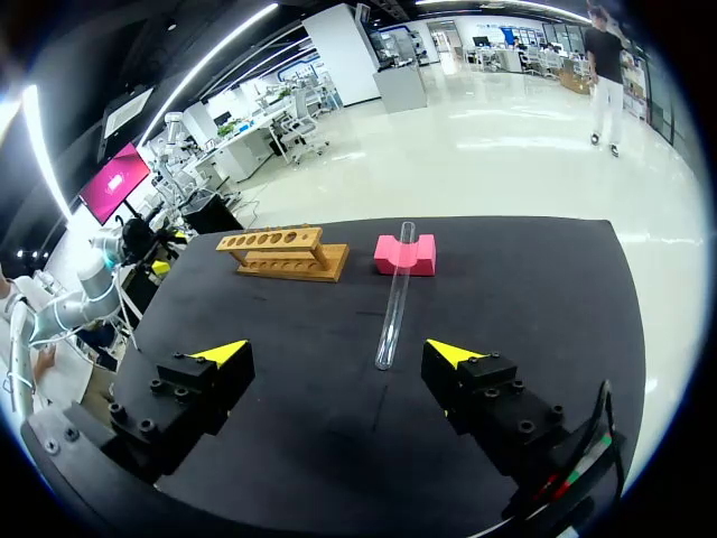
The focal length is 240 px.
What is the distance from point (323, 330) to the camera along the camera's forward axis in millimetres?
319

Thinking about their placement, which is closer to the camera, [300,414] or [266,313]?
[300,414]

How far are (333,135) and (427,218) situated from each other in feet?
11.611

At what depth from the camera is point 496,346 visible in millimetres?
213

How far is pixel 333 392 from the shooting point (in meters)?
0.254

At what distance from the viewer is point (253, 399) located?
28.0 centimetres

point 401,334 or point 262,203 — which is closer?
point 401,334

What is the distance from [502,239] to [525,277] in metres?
0.073

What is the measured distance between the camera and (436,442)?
0.573 ft

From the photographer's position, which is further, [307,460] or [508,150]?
[508,150]

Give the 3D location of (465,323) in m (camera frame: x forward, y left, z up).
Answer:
(0.248, -0.144, -0.074)

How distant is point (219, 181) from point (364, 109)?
3078 millimetres

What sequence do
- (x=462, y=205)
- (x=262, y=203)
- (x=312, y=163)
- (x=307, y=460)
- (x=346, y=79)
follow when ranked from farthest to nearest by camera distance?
(x=346, y=79), (x=312, y=163), (x=262, y=203), (x=462, y=205), (x=307, y=460)

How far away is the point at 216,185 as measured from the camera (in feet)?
12.326

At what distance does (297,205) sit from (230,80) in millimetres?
5644

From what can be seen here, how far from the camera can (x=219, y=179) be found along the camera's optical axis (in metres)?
3.788

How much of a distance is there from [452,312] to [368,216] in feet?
5.032

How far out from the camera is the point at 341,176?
2314 mm

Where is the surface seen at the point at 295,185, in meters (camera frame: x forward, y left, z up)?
(2.585, 0.556, 0.864)

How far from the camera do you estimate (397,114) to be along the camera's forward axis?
3.114 meters

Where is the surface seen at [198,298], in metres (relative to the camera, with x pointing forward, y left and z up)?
(0.488, 0.348, -0.091)

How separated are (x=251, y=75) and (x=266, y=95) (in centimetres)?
223.8

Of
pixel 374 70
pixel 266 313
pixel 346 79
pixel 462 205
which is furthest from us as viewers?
pixel 346 79
